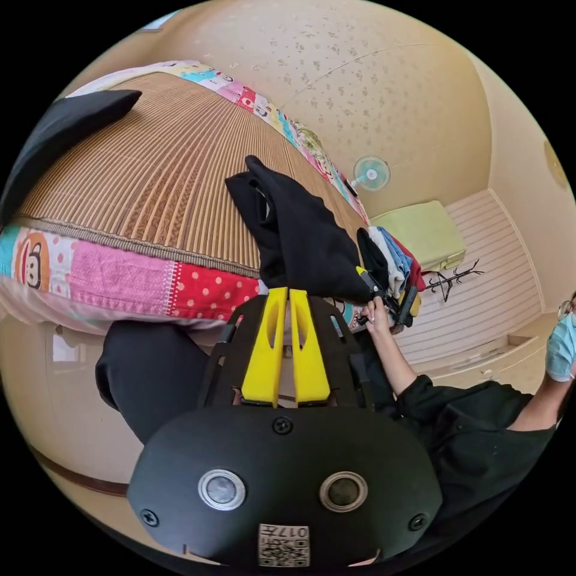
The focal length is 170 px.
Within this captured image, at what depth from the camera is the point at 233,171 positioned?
0.981 feet

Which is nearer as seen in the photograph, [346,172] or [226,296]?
[226,296]

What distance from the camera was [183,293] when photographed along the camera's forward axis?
0.579 feet

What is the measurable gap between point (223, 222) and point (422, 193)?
284.8cm

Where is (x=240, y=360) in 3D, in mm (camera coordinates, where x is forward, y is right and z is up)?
(73, -23, -31)

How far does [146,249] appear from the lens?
0.146 m

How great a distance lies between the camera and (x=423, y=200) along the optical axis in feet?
6.081

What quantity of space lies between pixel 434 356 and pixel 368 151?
2852 millimetres

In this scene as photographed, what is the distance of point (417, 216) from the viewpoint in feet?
6.244

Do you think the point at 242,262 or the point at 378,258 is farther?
the point at 378,258

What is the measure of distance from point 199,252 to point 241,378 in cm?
18.3

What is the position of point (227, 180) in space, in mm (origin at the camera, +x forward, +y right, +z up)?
(262, -116, 210)

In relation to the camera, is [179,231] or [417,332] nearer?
[179,231]

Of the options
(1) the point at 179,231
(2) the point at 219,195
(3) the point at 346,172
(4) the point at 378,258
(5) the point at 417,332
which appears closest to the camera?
(1) the point at 179,231

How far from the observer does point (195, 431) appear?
0.041m

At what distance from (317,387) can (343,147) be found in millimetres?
2009

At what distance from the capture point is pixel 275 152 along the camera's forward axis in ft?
1.655

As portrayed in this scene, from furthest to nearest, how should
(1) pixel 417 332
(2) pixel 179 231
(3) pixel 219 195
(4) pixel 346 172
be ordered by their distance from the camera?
1. (1) pixel 417 332
2. (4) pixel 346 172
3. (3) pixel 219 195
4. (2) pixel 179 231

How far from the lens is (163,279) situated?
0.159 meters

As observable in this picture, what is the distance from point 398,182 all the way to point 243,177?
2349mm

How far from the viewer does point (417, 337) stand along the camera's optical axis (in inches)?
85.28

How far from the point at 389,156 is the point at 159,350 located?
2350mm

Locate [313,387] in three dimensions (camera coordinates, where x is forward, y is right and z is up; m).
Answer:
(0.064, 0.010, -0.039)
